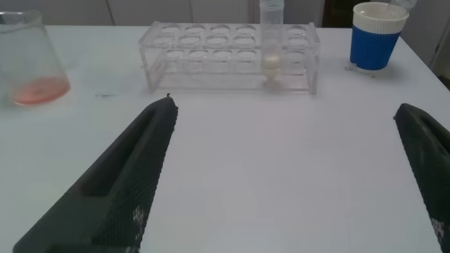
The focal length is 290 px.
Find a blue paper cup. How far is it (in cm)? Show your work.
Pixel: (380, 18)
Edges: (376, 69), (381, 3)
Span in pixels = √((381 − 376)² + (69 − 3)²) = 66 px
Physical span ≈ 10.2 cm
Depth = focal length × physical span / span in pixels = 290 × 10.2 / 66 = 44.8 cm
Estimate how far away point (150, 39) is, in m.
0.394
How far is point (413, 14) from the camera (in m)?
1.456
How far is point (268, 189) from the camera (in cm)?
28.5
